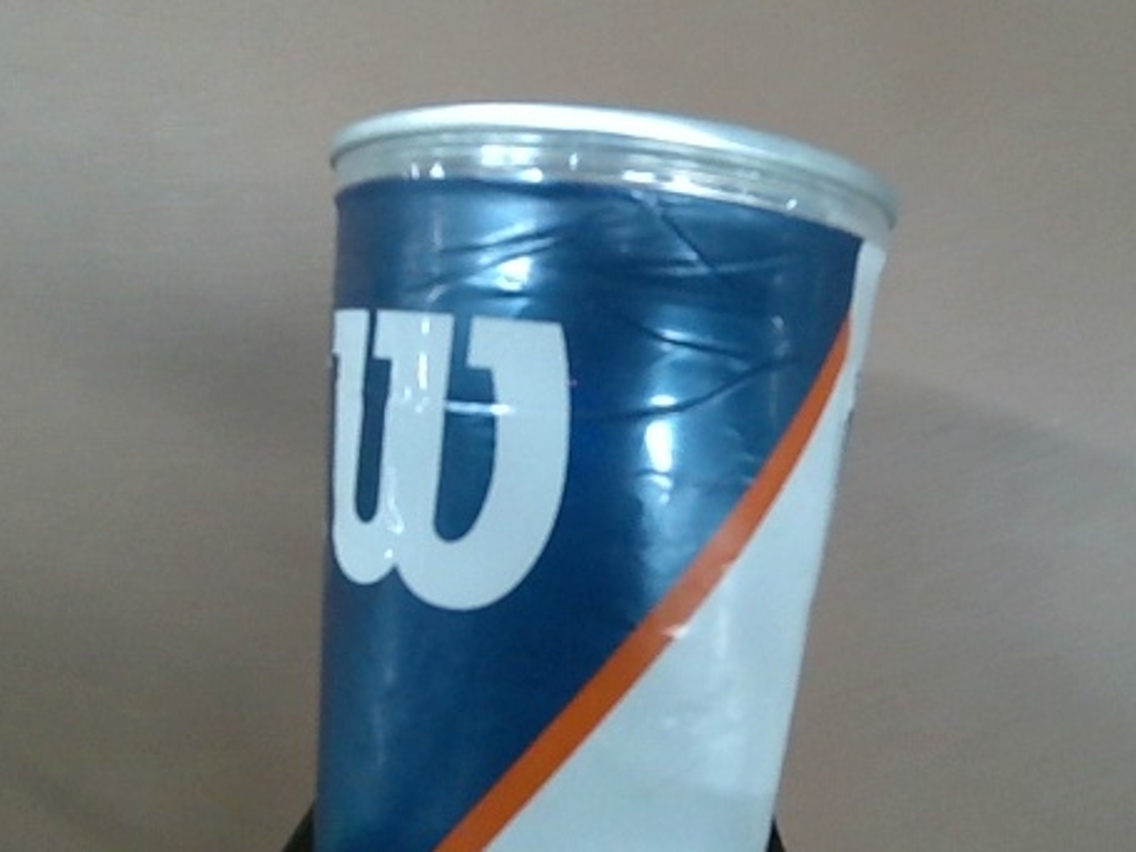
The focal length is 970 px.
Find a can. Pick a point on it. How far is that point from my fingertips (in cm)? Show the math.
Where the fingertips would meet: pixel (544, 808), depth ≈ 16.4 cm
Can: pixel (597, 341), depth ≈ 8.5 cm
Forward = object depth − fingertip depth = 8.5 − 16.4 = -7.9 cm
Right of the fingertips ≈ 1.0 cm
Down from the fingertips ≈ -7.0 cm
Straight-line distance = √(forward² + right² + down²) = √((-7.9)² + 1.0² + (-7.0)²) = 10.6 cm
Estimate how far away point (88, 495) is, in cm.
26.2
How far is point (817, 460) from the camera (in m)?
0.095
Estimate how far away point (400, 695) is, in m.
0.094
